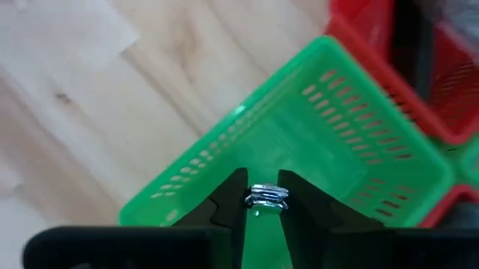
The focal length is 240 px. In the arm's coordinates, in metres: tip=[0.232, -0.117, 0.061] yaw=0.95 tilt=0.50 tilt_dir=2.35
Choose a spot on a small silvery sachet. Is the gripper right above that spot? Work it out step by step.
Small silvery sachet: pixel (266, 196)
Where the gripper would land: (263, 176)
Error right in the picture ~ -0.003 m
Error up in the picture ~ -0.006 m
Picture right, in the arm's axes = (cos(yaw), sin(yaw)) = (cos(0.95), sin(0.95)) = (0.582, 0.813)
Picture up, in the arm's axes = (-sin(yaw), cos(yaw)) = (-0.813, 0.582)
Move = error right * picture right + error up * picture up = -0.003 * (0.582, 0.813) + (-0.006) * (-0.813, 0.582) = (0.003, -0.006) m
New position = tip + move = (0.232, -0.117) + (0.003, -0.006) = (0.235, -0.123) m
Distance to move = sqrt(0.003**2 + (-0.006)**2) = 0.007 m
Lined up (within 0.02 m)? 0.007 < 0.02, so yes
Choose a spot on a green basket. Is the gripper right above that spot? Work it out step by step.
Green basket: pixel (322, 142)
Where the gripper would land: (263, 176)
Error right in the picture ~ 0.061 m
Error up in the picture ~ 0.023 m
Picture right, in the arm's axes = (cos(yaw), sin(yaw)) = (cos(0.95), sin(0.95)) = (0.582, 0.813)
Picture up, in the arm's axes = (-sin(yaw), cos(yaw)) = (-0.813, 0.582)
Move = error right * picture right + error up * picture up = 0.061 * (0.582, 0.813) + 0.023 * (-0.813, 0.582) = (0.017, 0.063) m
New position = tip + move = (0.232, -0.117) + (0.017, 0.063) = (0.249, -0.054) m
Distance to move = sqrt(0.017**2 + 0.063**2) = 0.065 m
Lined up (within 0.02 m)? 0.065 >= 0.02, so no
